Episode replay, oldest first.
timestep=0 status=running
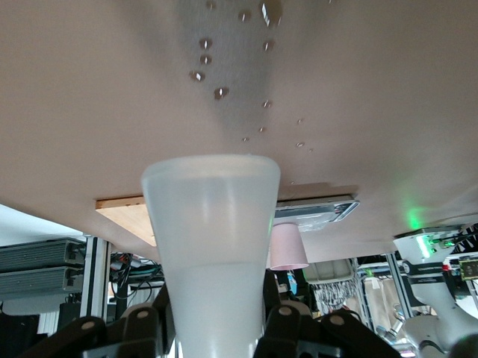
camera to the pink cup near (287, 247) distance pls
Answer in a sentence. The pink cup near (287, 247) appears at a camera distance of 56.1 cm.
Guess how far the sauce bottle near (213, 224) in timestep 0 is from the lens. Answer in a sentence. The camera's distance to the sauce bottle near (213, 224) in timestep 0 comes out to 11.8 cm.
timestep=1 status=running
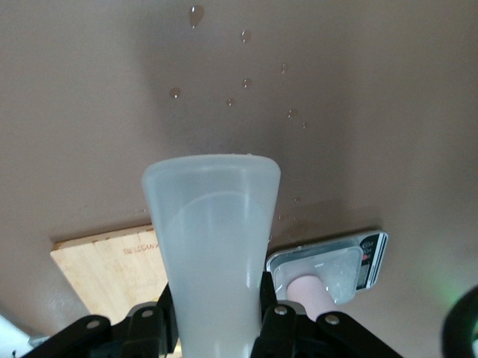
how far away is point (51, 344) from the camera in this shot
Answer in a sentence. The camera is separated from point (51, 344) by 9.6 cm.
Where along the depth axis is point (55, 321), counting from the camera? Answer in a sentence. From the lens, point (55, 321) is about 44.5 cm away.
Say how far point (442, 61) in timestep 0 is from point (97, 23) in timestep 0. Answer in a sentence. A string stretched from point (442, 61) in timestep 0 to point (97, 23) in timestep 0 would measure 28.5 cm.
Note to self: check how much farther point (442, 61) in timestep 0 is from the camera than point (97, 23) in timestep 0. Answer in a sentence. How much farther point (442, 61) in timestep 0 is than point (97, 23) in timestep 0 from the camera: 6.6 cm.
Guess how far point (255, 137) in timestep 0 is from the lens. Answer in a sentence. Point (255, 137) in timestep 0 lies at roughly 34.5 cm from the camera.
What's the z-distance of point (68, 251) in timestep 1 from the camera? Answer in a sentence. The image puts point (68, 251) in timestep 1 at a depth of 36.1 cm.
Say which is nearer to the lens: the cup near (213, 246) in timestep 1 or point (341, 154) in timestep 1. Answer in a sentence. The cup near (213, 246) in timestep 1 and point (341, 154) in timestep 1 differ in depth, and the closer of them is the cup near (213, 246) in timestep 1.
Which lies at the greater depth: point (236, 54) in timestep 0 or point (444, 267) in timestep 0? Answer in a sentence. Of the two, point (236, 54) in timestep 0 and point (444, 267) in timestep 0, the farther is point (444, 267) in timestep 0.
